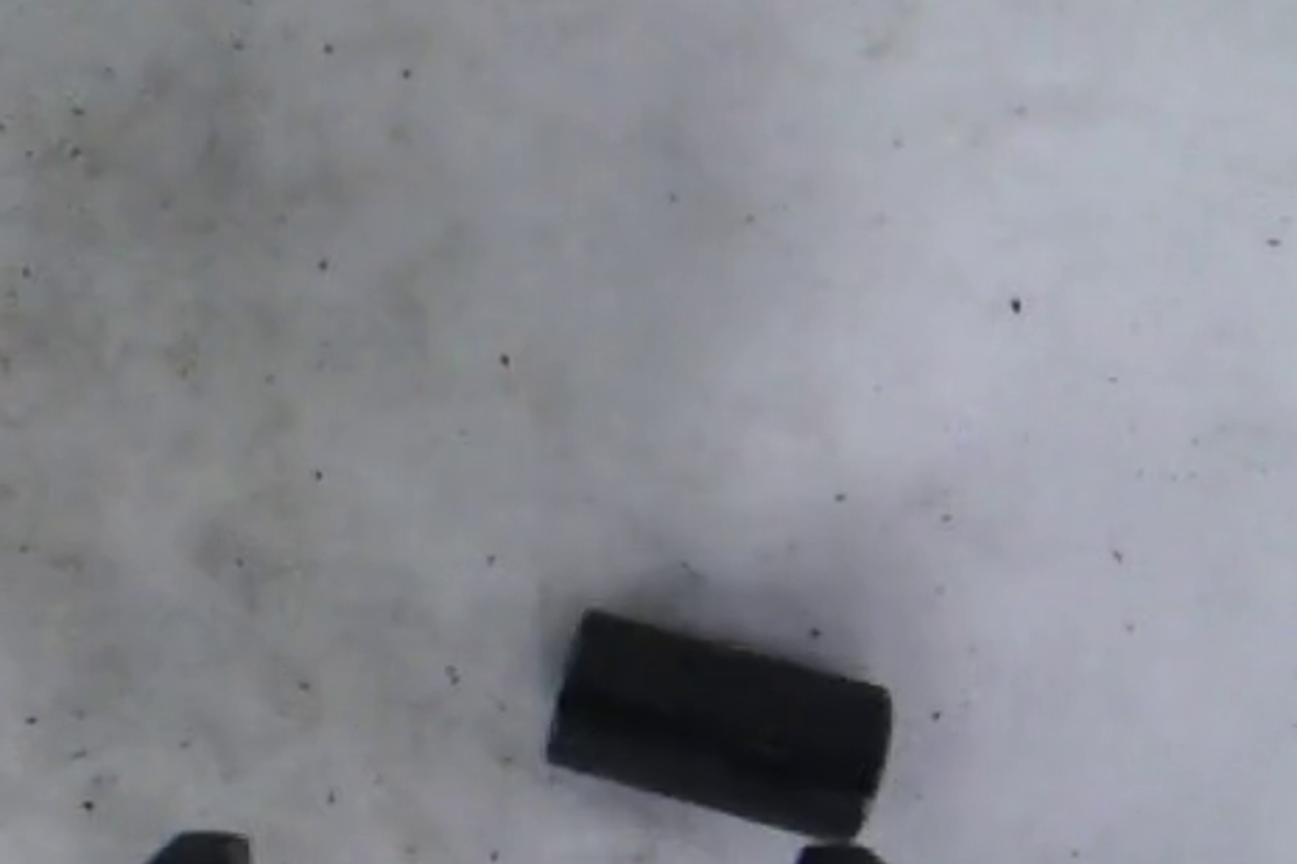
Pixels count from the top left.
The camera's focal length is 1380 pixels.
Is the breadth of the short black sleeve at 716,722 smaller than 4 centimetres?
Yep
